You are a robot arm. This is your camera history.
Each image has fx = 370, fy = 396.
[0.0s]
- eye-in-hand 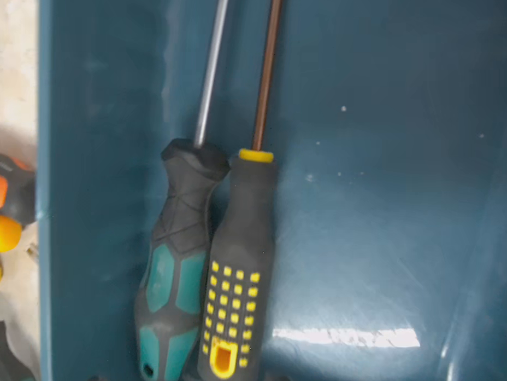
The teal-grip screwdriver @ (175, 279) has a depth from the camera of 14.8 centimetres.
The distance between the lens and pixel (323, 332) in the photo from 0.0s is 16.8 centimetres.
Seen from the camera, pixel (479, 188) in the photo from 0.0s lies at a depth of 14.2 centimetres.
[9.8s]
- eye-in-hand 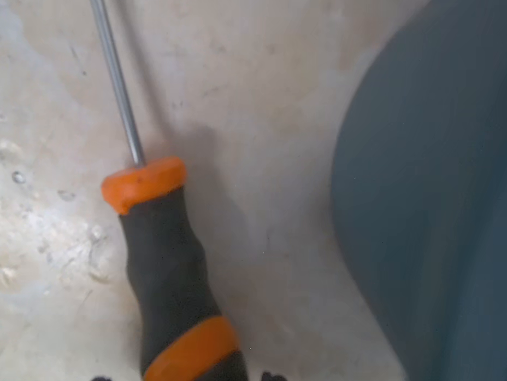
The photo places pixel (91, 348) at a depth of 10.0 centimetres.
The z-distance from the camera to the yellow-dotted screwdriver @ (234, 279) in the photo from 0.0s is 14.5 centimetres.
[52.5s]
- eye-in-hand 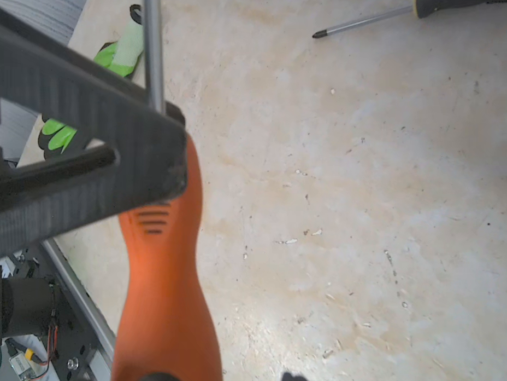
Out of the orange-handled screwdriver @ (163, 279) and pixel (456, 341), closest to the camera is the orange-handled screwdriver @ (163, 279).
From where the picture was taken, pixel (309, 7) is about 31.9 centimetres away.
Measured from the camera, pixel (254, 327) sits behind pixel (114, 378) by 20.8 centimetres.
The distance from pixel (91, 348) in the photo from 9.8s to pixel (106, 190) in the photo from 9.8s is 5.1 centimetres.
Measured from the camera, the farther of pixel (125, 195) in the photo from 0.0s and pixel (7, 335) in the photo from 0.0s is pixel (7, 335) in the photo from 0.0s.
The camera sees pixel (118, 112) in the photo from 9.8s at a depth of 8.5 centimetres.
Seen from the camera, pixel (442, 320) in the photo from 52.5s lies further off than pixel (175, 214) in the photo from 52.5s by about 15.5 centimetres.
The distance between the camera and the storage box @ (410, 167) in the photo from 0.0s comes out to 14.6 centimetres.
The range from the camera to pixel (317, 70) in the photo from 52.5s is 30.8 centimetres.
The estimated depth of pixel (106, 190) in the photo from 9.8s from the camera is 7.4 centimetres.
